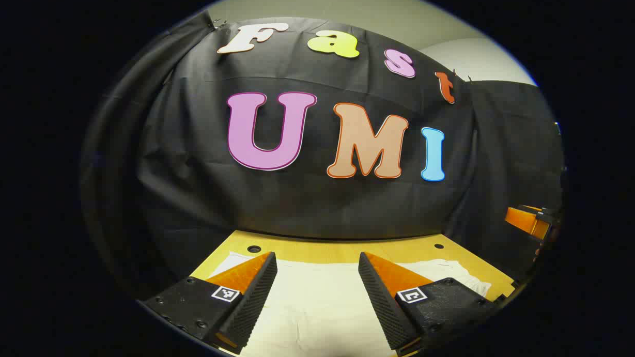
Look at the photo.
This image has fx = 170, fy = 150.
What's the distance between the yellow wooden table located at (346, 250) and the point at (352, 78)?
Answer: 80 cm
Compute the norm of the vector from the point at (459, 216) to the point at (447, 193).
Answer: 20 cm
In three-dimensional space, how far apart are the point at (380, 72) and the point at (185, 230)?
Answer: 117 cm
